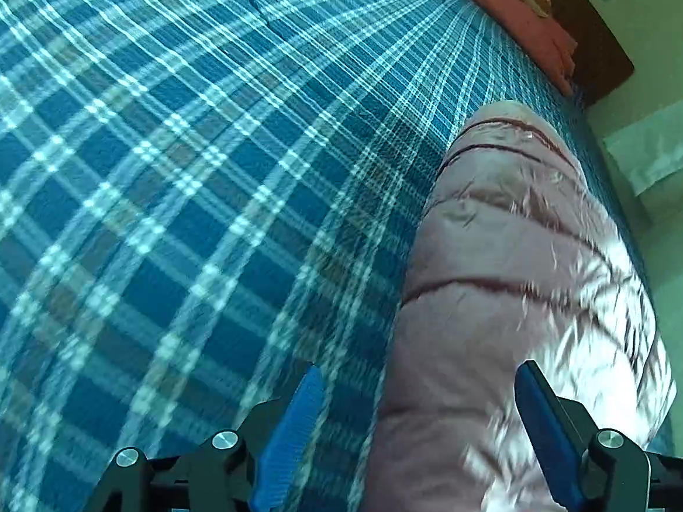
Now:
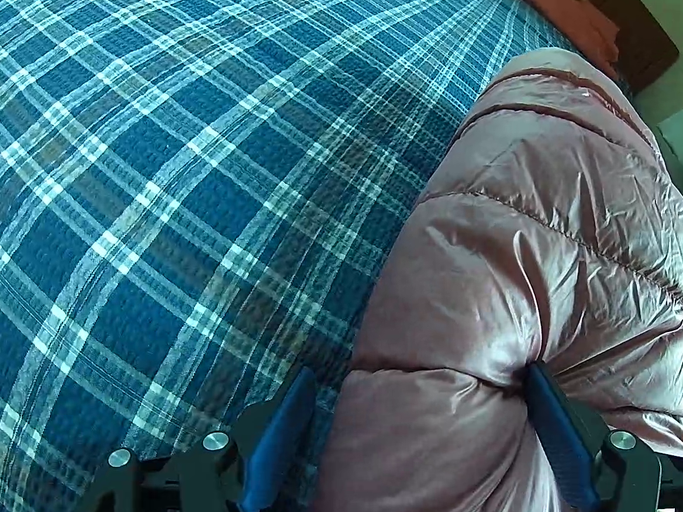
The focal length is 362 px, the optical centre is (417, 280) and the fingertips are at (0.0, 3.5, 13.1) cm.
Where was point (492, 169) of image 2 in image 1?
[474, 184]
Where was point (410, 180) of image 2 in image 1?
[411, 193]
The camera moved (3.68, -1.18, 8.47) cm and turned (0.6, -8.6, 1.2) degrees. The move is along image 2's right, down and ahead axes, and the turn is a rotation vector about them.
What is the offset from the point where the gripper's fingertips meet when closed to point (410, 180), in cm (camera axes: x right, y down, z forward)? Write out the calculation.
Same point in image 1: (411, 193)
Lens distortion: small
With the camera's turn undone = (411, 193) rotated by (-0.6, 8.6, -1.2) degrees = (464, 196)
Parallax in x = 464 - 410 = 54 px
Pixels from centre = 464 - 417 = 47 px
Depth = (focal length * move right - pixels from centre * move ahead) / parallax = (362 * 3.68 - 47 * 8.47) / 54 = (1332.16 - 398.09) / 54 = 934.07 / 54 = 17.3 cm
Right of the camera = (x - centre x) * depth / focal length = (410 - 417) * 17.3 / 362 = -0.3 cm
Down from the camera = (y - centre y) * depth / focal length = (180 - 280) * 17.3 / 362 = -4.8 cm
From the fingertips = (right, down, depth) - fingertips = (-0.3, -4.8, 17.3) - (0.0, 3.5, 13.1) = (-0.3, -8.3, 4.2) cm
Between the fingers? no
